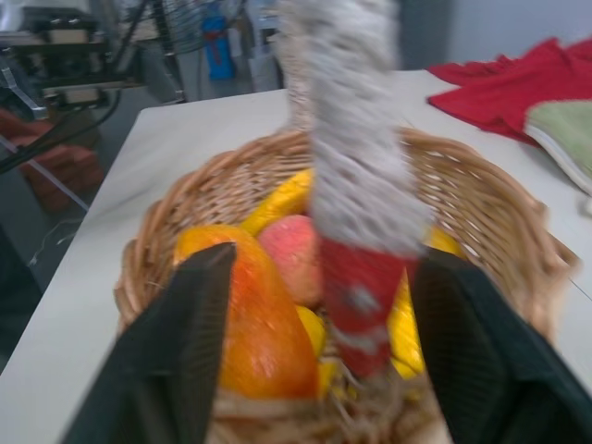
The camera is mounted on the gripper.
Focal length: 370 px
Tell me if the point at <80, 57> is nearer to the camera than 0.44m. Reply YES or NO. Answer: YES.
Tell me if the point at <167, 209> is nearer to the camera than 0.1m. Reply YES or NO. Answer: NO.
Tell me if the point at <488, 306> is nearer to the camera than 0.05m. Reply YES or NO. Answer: NO.
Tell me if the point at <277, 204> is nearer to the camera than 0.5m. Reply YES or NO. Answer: YES.
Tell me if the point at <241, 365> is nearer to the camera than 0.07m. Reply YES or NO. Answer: NO.
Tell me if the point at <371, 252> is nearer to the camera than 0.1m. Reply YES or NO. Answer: YES.
